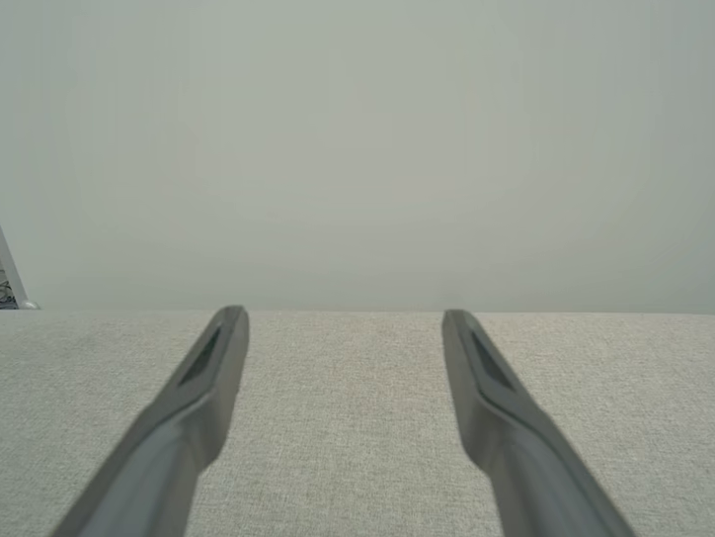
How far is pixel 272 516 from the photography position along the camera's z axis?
0.870 feet

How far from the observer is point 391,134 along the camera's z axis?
0.636 meters

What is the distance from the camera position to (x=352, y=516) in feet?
0.868

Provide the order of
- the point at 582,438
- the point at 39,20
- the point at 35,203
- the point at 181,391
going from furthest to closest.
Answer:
the point at 35,203
the point at 39,20
the point at 582,438
the point at 181,391

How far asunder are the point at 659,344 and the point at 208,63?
59.9 cm

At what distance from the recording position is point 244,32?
60.7 centimetres

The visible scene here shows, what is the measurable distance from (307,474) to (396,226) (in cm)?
44.4

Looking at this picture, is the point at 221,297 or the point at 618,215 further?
the point at 221,297

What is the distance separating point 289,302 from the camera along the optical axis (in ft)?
2.501

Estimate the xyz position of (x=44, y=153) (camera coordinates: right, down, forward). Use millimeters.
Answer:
(-482, -177, 716)

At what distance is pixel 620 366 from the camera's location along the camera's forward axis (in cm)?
39.3

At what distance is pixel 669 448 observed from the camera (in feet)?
1.005

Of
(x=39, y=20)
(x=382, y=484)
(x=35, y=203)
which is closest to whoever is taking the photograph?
(x=382, y=484)

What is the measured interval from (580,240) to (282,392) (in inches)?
18.86

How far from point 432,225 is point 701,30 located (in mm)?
367

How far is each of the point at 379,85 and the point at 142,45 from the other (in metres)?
0.321

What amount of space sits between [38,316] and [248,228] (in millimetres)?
301

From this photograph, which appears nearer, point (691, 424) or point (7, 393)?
point (691, 424)

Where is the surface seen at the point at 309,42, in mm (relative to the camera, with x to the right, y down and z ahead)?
(-60, -281, 602)

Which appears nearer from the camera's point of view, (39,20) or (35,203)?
(39,20)

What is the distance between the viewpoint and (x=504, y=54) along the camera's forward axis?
58.2cm

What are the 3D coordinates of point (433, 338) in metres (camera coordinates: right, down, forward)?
(0.069, 0.065, 0.447)

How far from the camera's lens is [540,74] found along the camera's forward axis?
0.585 meters
